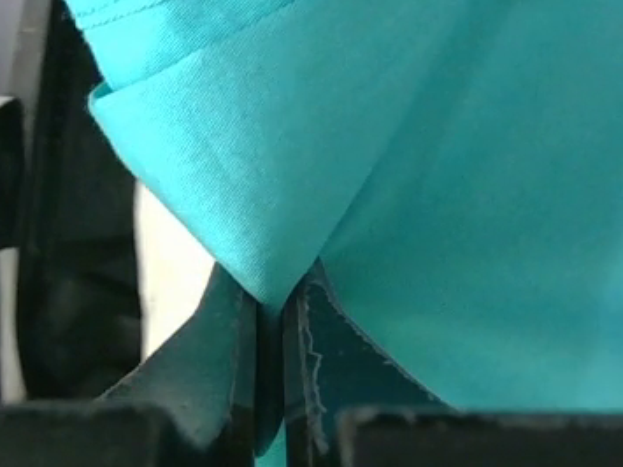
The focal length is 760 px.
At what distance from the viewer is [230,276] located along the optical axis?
12.2 centimetres

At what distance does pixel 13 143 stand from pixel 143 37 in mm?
625

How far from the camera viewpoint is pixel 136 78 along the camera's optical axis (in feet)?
0.374

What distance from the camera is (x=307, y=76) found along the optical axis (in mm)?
123

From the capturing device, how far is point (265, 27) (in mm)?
117

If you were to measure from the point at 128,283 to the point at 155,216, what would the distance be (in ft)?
0.323

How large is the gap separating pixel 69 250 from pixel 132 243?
3.9cm

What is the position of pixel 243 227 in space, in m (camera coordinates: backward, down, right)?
(-0.118, -0.001, -0.011)

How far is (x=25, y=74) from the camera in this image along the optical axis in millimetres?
694

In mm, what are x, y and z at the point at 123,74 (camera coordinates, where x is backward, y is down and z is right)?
(-114, -24, -29)

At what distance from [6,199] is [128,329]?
0.842 feet

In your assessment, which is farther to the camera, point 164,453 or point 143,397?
point 143,397

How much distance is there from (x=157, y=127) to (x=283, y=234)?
0.086ft

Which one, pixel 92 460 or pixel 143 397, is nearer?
pixel 92 460

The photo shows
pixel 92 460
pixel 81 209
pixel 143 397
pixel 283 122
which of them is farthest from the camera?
pixel 81 209

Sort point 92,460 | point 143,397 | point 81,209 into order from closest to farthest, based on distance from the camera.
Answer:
point 92,460 < point 143,397 < point 81,209

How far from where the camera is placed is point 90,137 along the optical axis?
1.508 ft

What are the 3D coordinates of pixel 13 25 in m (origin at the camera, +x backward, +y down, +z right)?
(-0.788, -0.224, -0.321)

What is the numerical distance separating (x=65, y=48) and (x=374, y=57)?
352mm

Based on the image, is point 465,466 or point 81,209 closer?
point 465,466

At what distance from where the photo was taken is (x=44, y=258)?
1.509ft

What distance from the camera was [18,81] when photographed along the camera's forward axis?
0.705 m

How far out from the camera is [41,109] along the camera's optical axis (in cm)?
44.0
